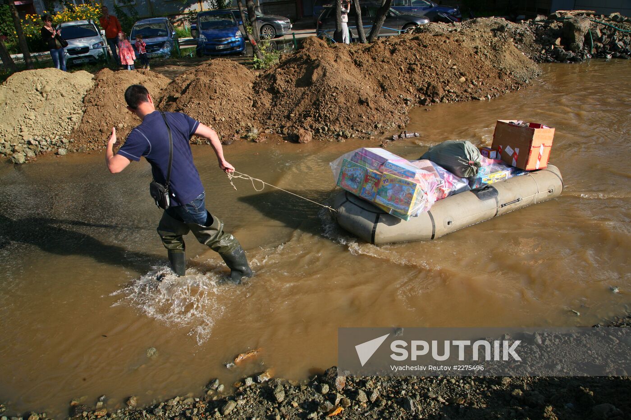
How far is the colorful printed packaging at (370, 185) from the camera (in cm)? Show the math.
Edge pixels: (375, 170), (367, 200)
Real size ≈ 35.4 cm
Apparent size = √((375 - 367)² + (200 - 170)²) = 31 px
Focal length ≈ 420 px
Distance from the camera = focal length · real size / apparent size = 420 · 35.4 / 31 = 479.6 cm
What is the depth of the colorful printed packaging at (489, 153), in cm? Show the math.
Edge pixels: (479, 149), (497, 155)
Real size ≈ 25.0 cm
Apparent size = √((497 - 479)² + (155 - 149)²) = 19 px
Distance from the camera = focal length · real size / apparent size = 420 · 25.0 / 19 = 552.6 cm
